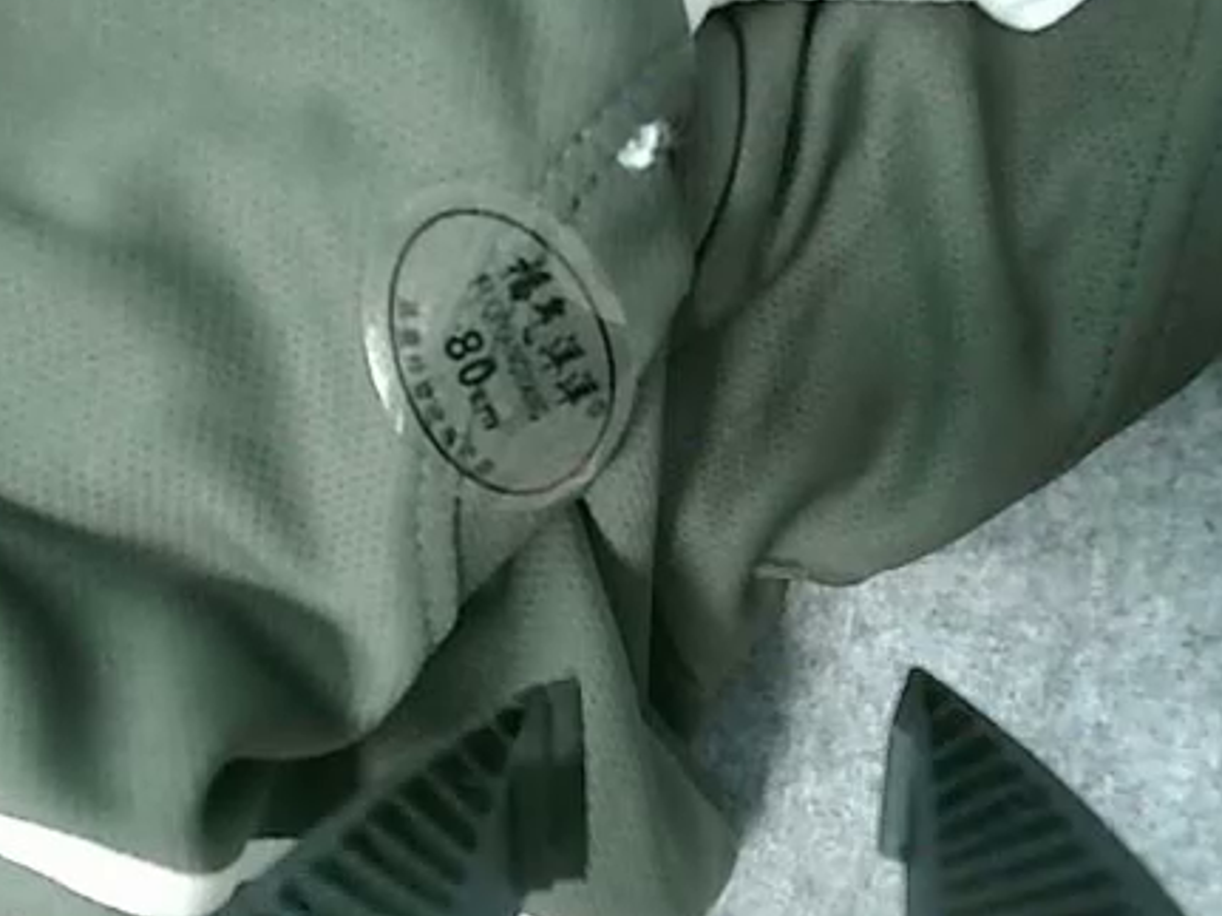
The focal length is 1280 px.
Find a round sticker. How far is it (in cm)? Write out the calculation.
Position in the image: (500, 336)
Edges: (503, 214), (503, 492)
Size in pixels = 492 − 214 = 278 px
Actual size ≈ 2.9 cm
Distance from the camera = focal length × actual size / size in pixels = 1280 × 2.9 / 278 = 13.4 cm
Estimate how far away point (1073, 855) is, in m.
0.100
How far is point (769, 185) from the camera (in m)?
0.153
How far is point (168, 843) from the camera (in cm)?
12.7
